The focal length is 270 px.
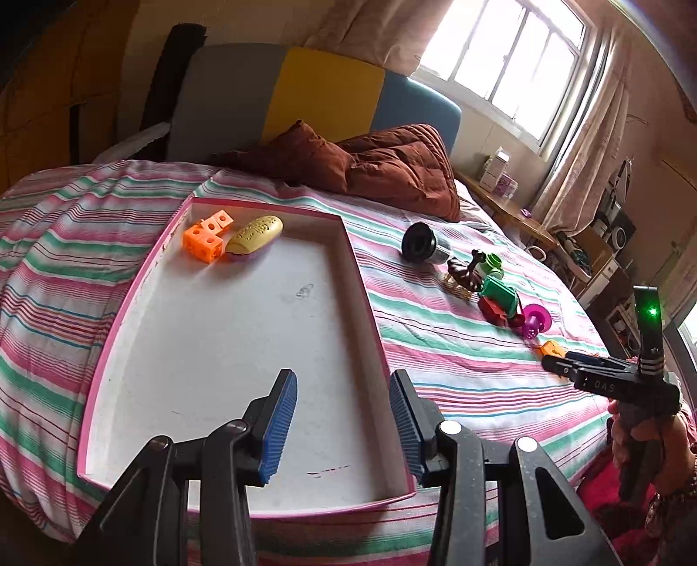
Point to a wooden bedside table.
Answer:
[514,209]

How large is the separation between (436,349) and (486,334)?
10.5 cm

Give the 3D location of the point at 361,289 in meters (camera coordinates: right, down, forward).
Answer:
(0.016, -0.013, 0.231)

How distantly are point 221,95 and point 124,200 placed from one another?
719mm

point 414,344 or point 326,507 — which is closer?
point 326,507

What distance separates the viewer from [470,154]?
1.203 metres

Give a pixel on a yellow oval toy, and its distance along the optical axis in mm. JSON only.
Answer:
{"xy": [255, 237], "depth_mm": 239}

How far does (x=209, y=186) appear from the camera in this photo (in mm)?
340

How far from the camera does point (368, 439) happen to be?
0.539ft

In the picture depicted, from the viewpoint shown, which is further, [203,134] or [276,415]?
[203,134]

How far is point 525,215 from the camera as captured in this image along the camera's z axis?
107.3 centimetres

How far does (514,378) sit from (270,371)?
27.2cm

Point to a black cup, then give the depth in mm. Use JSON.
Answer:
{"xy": [421, 245], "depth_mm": 349}

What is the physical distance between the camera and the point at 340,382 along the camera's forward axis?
190 millimetres

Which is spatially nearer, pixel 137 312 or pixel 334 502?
pixel 334 502

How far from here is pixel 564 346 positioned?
367 millimetres

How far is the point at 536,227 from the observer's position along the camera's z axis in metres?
1.018

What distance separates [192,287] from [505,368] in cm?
34.2

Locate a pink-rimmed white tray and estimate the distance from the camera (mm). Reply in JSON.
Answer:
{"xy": [290, 348], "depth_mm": 199}

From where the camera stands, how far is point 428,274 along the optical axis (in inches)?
13.99

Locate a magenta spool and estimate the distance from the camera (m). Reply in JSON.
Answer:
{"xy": [537, 321], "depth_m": 0.327}

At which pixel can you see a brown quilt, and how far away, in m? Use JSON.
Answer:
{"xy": [392, 170], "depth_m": 0.460}

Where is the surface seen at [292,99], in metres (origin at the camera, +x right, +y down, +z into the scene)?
(-0.173, -0.714, 0.724)
